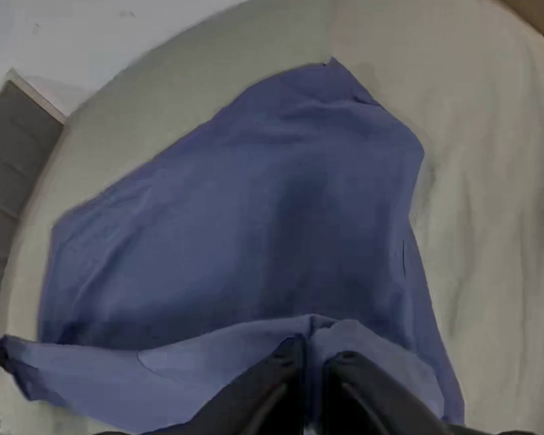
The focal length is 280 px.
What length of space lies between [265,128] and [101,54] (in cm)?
93.3

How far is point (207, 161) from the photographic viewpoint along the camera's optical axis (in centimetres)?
32.2

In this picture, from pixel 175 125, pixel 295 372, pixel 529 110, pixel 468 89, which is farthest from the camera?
pixel 175 125

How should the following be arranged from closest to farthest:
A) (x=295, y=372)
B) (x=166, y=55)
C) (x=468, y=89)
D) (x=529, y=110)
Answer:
(x=295, y=372)
(x=529, y=110)
(x=468, y=89)
(x=166, y=55)

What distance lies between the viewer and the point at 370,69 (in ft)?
1.03

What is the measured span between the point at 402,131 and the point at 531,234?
152mm

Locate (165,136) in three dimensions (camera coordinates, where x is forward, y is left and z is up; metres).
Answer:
(0.441, 0.180, 0.134)

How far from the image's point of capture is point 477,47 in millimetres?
261

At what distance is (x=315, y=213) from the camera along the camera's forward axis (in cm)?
23.8

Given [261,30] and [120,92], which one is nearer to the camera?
[261,30]

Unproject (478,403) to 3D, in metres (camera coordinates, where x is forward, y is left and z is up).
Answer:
(0.130, -0.139, -0.131)

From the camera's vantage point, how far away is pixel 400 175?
0.731 ft

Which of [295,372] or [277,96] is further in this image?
[277,96]

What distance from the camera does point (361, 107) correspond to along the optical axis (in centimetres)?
26.4

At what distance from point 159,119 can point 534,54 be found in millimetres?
608

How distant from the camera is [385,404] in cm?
5.7

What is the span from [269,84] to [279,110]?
54mm

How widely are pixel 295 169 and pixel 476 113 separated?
7.85 inches

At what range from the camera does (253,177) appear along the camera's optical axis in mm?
285

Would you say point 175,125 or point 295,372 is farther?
point 175,125

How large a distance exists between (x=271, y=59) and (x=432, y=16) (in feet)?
0.89

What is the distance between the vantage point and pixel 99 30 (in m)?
0.71

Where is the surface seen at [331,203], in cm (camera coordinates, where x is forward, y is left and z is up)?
(23.5, -5.0, 1.2)
